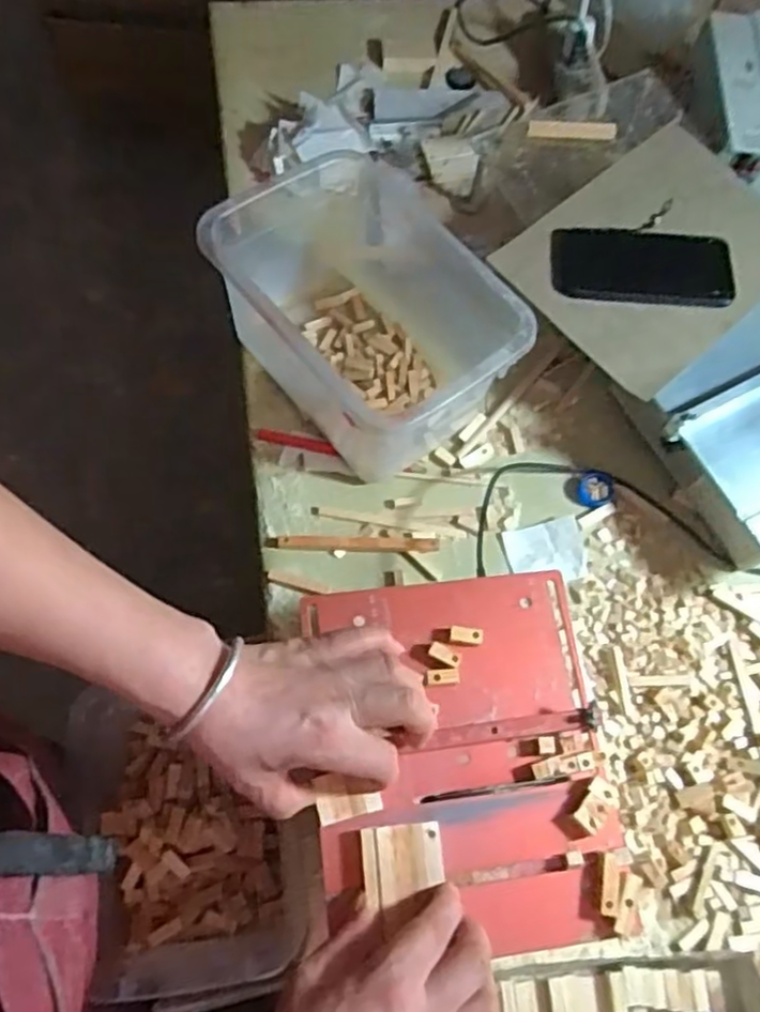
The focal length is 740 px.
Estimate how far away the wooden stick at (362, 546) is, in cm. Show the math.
Opposite edges: (264, 542), (439, 544)
True size across the view: about 16.0 cm
Size in the image = sqrt((439 - 264)^2 + (544 - 542)^2) = 175 px
Depth = focal length * true size / size in the image = 740 * 16.0 / 175 = 67.7 cm
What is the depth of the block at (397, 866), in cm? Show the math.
Opposite edges: (388, 825), (388, 909)
True size across the view: about 5.2 cm
Size in the image = 909 - 825 = 84 px
Depth = focal length * true size / size in the image = 740 * 5.2 / 84 = 45.8 cm
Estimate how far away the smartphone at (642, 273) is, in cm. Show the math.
Opposite edges: (549, 262), (733, 272)
True size across the view: about 17.2 cm
Size in the image = sqrt((733 - 549)^2 + (272 - 262)^2) = 184 px
Depth = focal length * true size / size in the image = 740 * 17.2 / 184 = 69.2 cm
